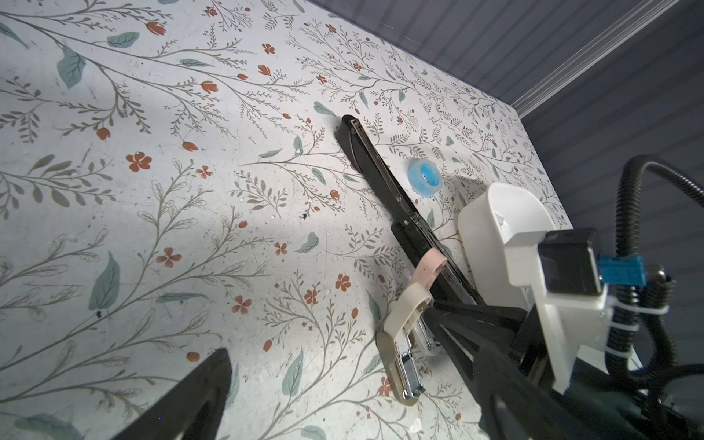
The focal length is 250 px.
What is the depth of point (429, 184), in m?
0.348
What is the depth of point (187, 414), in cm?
7.0
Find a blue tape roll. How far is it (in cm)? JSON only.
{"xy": [424, 173], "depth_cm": 37.4}
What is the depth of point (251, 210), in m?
0.230
